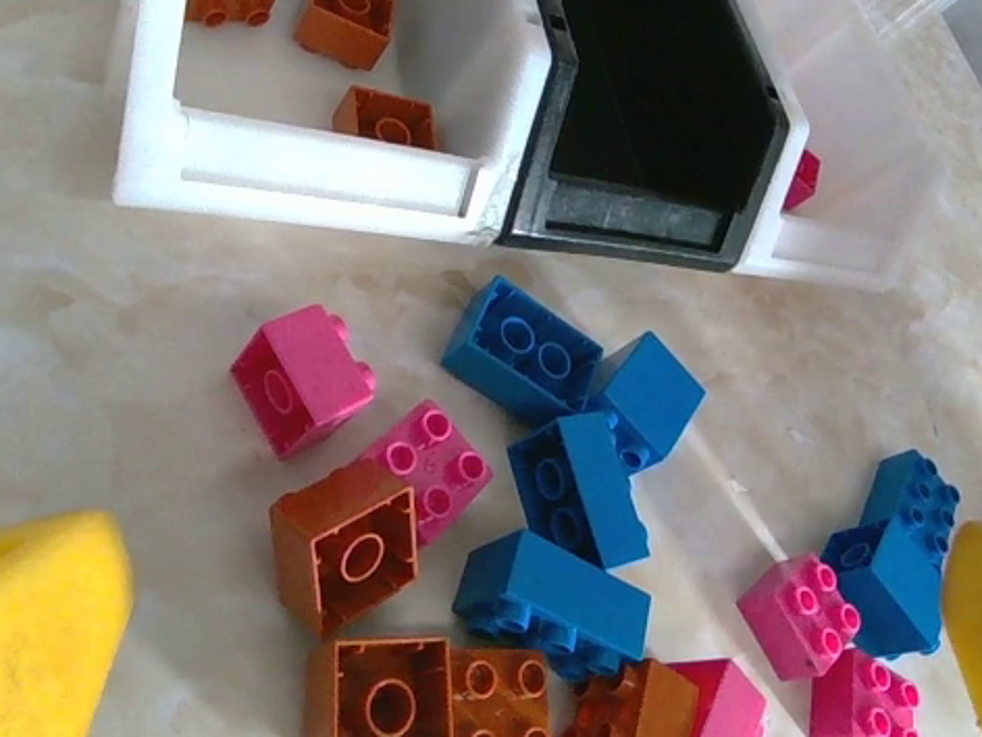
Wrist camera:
Direction check: does moving the blue brick at pixel (573, 484) to the blocky pink plastic lego at pixel (300, 379) mean going left or right in the image?
left

Which direction, right or left, would a robot push the blue lego at pixel (531, 596) to get it to the glossy orange-brown lego at pixel (342, 534)?
left

Direction in the image for moving the blue lego at pixel (531, 596) to the blocky pink plastic lego at pixel (300, 379)? Answer up or down.
up

Estimate the width of the blue lego at pixel (531, 596): is it above 3in?
no

On the screen, which way vertically is the glossy orange-brown lego at pixel (342, 534) from the blocky pink plastic lego at pixel (300, 379)? Up or down?
down

Quick check: is the glossy orange-brown lego at pixel (342, 534) less than 3.3in wide?
yes

